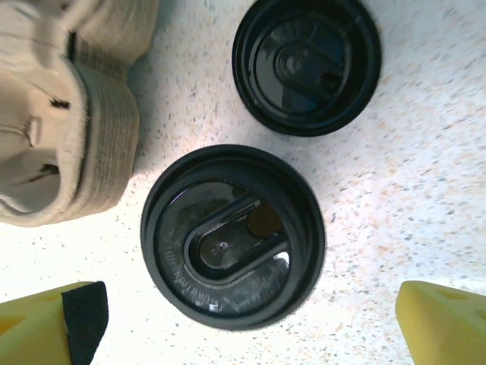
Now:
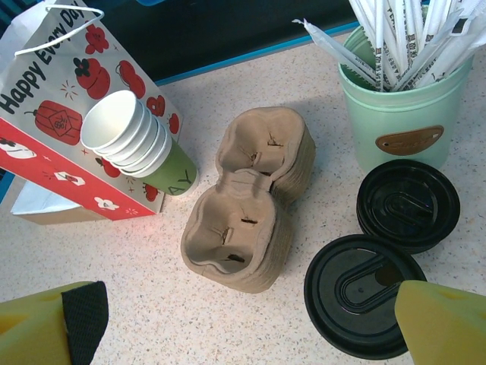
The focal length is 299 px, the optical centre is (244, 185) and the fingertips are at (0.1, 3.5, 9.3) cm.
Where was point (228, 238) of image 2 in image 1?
[36, 137]
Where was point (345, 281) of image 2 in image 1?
[197, 238]
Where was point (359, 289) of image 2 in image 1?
[221, 246]
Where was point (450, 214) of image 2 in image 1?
[367, 79]
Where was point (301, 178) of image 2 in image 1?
[136, 18]
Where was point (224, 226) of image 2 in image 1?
[22, 118]
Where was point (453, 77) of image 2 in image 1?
out of view
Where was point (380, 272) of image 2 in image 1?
[253, 217]
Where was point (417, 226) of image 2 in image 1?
[318, 97]
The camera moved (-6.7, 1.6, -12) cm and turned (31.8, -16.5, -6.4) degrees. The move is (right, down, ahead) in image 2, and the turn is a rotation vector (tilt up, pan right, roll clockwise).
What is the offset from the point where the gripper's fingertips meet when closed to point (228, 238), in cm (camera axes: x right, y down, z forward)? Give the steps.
Same point in image 1: (36, 137)
Lens distortion: small
Without the rotation = (36, 137) rotated by (-31.8, 16.5, 6.4) degrees = (136, 288)
Disparity in x = 136 - 228 = -92 px
Pixels from centre = 136 - 244 = -108 px
Depth = (focal length × move right - pixels from centre × move ahead) / disparity = (299 × (-6.7) - (-108) × (-12)) / (-92) = (-2003.3 - 1296) / (-92) = -3299.3 / (-92) = 35.9 cm
Right of the camera = (x - centre x) × depth / focal length = (228 - 244) × 35.9 / 299 = -1.9 cm
Down from the camera = (y - centre y) × depth / focal length = (238 - 185) × 35.9 / 299 = 6.4 cm
From the fingertips = (right, down, depth) - fingertips = (-1.9, 6.4, 35.9) - (0.1, 3.5, 9.3) = (-2.0, 2.9, 26.6) cm
Between the fingers? no
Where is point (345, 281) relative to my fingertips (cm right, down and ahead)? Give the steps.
Same point in image 1: (197, 238)
Lens distortion: small
Without the rotation = (197, 238) rotated by (-31.8, 16.5, 6.4) degrees = (266, 449)
Disparity in y = 449 - 281 = 168 px
Pixels from centre = 449 - 185 = 264 px
Depth = (focal length × move down - pixels from centre × move ahead) / disparity = (299 × 1.6 - 264 × (-12)) / 168 = (478.4 - (-3168)) / 168 = 3646.4 / 168 = 21.7 cm
Right of the camera = (x - centre x) × depth / focal length = (345 - 244) × 21.7 / 299 = 7.3 cm
Down from the camera = (y - centre y) × depth / focal length = (281 - 185) × 21.7 / 299 = 7.0 cm
From the fingertips = (right, down, depth) - fingertips = (7.3, 7.0, 21.7) - (0.1, 3.5, 9.3) = (7.2, 3.5, 12.4) cm
Between the fingers? no
